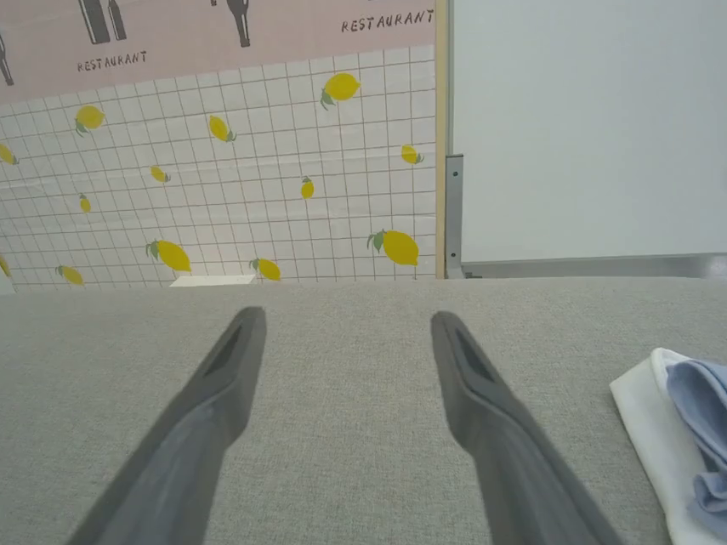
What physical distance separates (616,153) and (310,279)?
0.802m

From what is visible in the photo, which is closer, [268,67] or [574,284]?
[574,284]

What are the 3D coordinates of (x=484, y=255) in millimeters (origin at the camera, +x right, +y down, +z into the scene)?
(334, -46, 1189)

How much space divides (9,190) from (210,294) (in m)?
0.994

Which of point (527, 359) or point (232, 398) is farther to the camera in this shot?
point (527, 359)

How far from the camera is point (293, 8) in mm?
824

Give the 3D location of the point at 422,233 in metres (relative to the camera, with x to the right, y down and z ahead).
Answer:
(0.137, -0.091, 0.994)

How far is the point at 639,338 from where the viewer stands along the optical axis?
35.9cm

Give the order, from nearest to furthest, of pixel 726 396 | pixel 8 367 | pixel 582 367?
pixel 726 396
pixel 582 367
pixel 8 367

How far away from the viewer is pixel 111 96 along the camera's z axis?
3.027 ft

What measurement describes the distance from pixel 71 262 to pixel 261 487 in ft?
3.957

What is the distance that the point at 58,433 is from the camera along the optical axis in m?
0.288

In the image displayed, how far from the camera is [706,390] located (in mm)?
230

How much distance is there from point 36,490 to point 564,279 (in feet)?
1.666

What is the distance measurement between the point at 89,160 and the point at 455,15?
93.3 centimetres

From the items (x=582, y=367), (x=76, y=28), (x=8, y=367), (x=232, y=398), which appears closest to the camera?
(x=232, y=398)

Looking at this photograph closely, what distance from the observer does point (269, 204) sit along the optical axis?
1.004 m

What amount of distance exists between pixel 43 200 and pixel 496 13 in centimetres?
121.9

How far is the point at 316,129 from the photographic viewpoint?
91.9 cm

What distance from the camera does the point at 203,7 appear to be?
2.727ft

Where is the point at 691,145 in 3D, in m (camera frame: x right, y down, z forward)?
(0.769, -0.297, 1.021)

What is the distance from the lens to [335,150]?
93.5 cm

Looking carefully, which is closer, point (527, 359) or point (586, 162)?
point (527, 359)
